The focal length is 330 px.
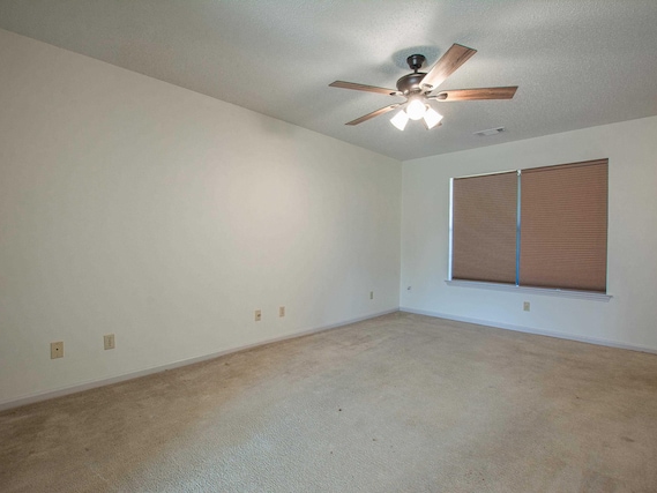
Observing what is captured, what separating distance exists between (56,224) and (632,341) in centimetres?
547

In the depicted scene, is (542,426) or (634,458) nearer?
(634,458)

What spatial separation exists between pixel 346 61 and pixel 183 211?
1859 mm

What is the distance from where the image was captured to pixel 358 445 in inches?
71.7

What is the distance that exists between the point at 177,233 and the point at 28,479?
1.82 metres

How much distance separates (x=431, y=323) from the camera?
178 inches

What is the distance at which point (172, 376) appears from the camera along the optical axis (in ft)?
8.87

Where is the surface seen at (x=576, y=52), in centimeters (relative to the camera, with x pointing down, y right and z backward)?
(-132, 170, -221)

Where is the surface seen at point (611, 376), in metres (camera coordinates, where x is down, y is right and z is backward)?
(1.11, 2.42, -2.76)

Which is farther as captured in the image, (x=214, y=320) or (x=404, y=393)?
(x=214, y=320)

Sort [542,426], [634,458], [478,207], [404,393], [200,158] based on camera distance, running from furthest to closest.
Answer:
[478,207], [200,158], [404,393], [542,426], [634,458]

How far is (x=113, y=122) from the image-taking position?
2561 millimetres

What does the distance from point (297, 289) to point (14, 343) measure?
7.95 feet

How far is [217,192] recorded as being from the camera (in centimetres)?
316

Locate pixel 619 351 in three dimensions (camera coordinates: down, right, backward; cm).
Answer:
(112, 309, -344)

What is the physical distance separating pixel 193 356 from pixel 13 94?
234 cm

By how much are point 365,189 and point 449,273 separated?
1772 mm

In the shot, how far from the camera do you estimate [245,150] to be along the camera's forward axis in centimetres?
337

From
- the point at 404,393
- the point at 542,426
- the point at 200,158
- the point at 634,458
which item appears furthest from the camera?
the point at 200,158

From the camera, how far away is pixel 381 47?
2192 mm

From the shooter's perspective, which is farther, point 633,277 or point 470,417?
point 633,277

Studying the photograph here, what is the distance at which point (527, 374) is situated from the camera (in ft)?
9.21

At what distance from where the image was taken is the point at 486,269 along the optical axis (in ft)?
14.9
